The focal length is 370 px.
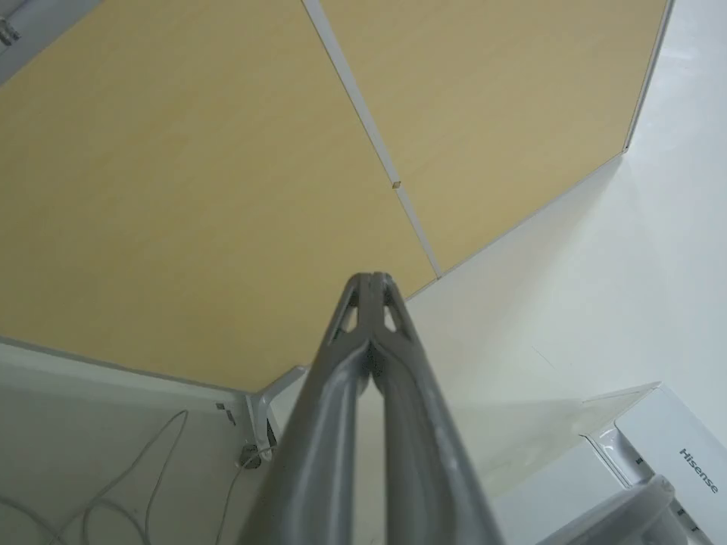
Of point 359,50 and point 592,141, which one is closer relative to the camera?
point 359,50

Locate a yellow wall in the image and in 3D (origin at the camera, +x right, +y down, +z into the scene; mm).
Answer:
(123, 189), at (-356, -123, 553)

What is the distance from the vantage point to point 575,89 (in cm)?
82.3

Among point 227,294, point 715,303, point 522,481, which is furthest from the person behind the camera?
point 715,303

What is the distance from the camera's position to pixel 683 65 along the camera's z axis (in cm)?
120.7

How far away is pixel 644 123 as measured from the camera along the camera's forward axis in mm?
1185

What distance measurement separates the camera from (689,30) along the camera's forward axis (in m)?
1.25

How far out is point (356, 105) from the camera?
609mm

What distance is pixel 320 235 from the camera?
0.78 m

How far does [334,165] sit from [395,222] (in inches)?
9.61

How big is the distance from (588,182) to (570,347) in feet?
1.82

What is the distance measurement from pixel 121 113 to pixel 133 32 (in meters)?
0.10

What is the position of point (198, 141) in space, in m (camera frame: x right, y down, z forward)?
(-0.244, -0.193, 0.547)

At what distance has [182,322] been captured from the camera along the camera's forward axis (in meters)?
0.78

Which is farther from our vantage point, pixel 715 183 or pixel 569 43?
pixel 715 183

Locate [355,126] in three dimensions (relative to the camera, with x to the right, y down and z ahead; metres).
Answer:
(-0.014, -0.253, 0.637)

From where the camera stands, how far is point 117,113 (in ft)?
1.57

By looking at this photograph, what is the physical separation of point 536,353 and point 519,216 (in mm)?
406
